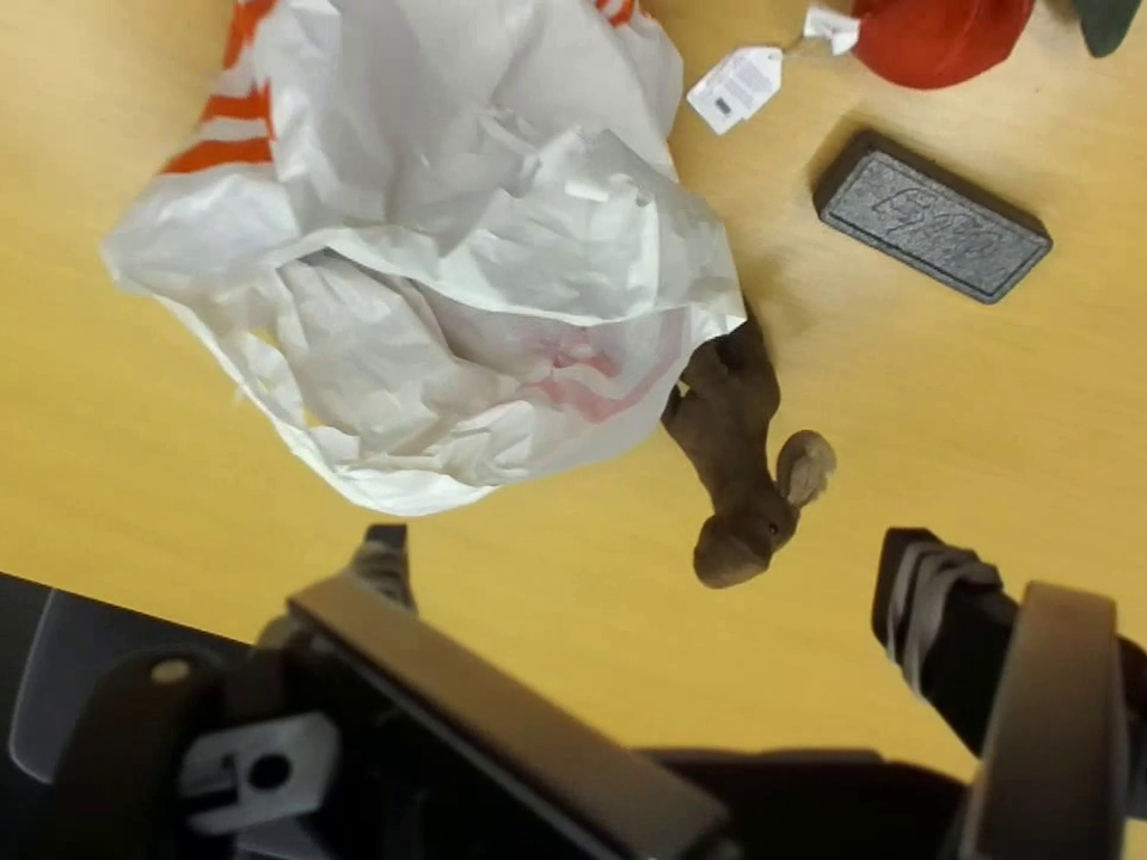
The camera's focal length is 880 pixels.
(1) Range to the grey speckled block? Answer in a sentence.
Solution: The grey speckled block is at a depth of 50.4 cm.
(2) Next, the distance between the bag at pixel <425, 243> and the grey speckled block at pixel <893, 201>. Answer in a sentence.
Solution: The vector from the bag at pixel <425, 243> to the grey speckled block at pixel <893, 201> has a length of 30.6 cm.
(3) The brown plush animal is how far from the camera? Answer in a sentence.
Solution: The picture puts the brown plush animal at a depth of 53.5 cm.
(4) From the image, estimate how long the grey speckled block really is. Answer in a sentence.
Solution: Based on the photo, the length of the grey speckled block is estimated at 13.2 cm.
